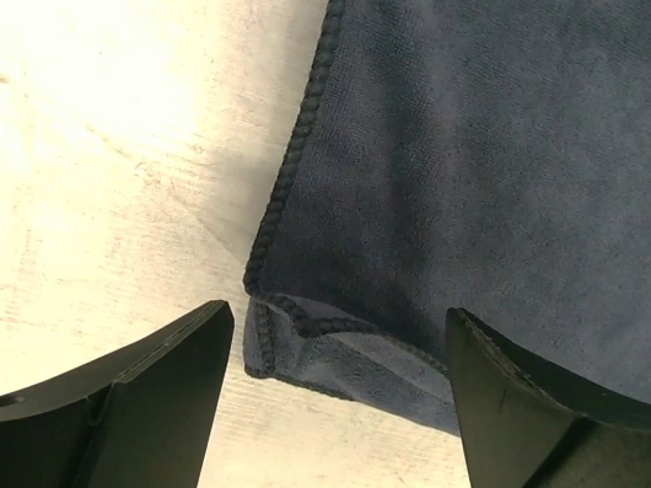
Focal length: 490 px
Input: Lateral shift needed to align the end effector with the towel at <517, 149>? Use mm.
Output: 62 mm to the right
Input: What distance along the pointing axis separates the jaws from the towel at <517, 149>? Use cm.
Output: approximately 5.6 cm
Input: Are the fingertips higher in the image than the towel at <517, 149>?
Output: no
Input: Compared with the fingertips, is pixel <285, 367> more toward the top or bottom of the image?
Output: bottom
